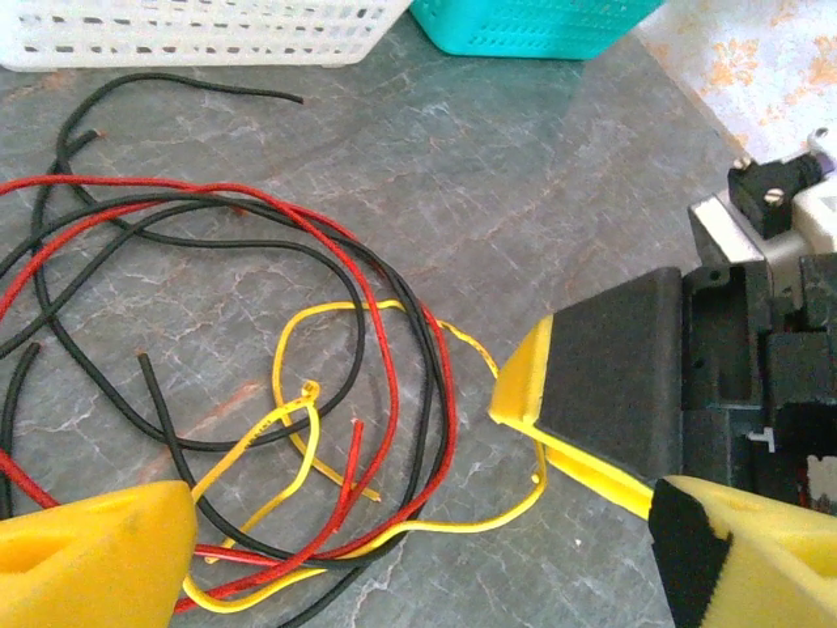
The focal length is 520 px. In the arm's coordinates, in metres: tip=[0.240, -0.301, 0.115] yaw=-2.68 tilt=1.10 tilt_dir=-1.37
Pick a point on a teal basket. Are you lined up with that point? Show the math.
Teal basket: pixel (536, 29)
Going straight down, the gripper lands at: (296, 566)
Error right in the picture ≈ 0.125 m
Error up in the picture ≈ 0.361 m
Picture right, in the arm's axes = (cos(yaw), sin(yaw)) = (cos(-2.68), sin(-2.68)) = (-0.895, -0.445)
Picture up, in the arm's axes = (-sin(yaw), cos(yaw)) = (0.445, -0.895)
Move = error right · picture right + error up · picture up = 0.125 · (-0.895, -0.445) + 0.361 · (0.445, -0.895) = (0.049, -0.379) m
Goal = tip + move = (0.240, -0.301) + (0.049, -0.379) = (0.289, -0.680) m
Length of the move = √(0.049² + (-0.379)²) = 0.382 m
Lined up (within 0.02 m)? 0.382 ≥ 0.02, so no
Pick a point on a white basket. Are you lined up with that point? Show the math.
White basket: pixel (45, 33)
Going straight down, the gripper lands at: (296, 566)
Error right in the picture ≈ -0.128 m
Error up in the picture ≈ 0.182 m
Picture right, in the arm's axes = (cos(yaw), sin(yaw)) = (cos(-2.68), sin(-2.68)) = (-0.895, -0.445)
Picture up, in the arm's axes = (-sin(yaw), cos(yaw)) = (0.445, -0.895)
Move = error right · picture right + error up · picture up = -0.128 · (-0.895, -0.445) + 0.182 · (0.445, -0.895) = (0.196, -0.106) m
Goal = tip + move = (0.240, -0.301) + (0.196, -0.106) = (0.436, -0.407) m
Length of the move = √(0.196² + (-0.106)²) = 0.223 m
Lined up (within 0.02 m)? 0.223 ≥ 0.02, so no
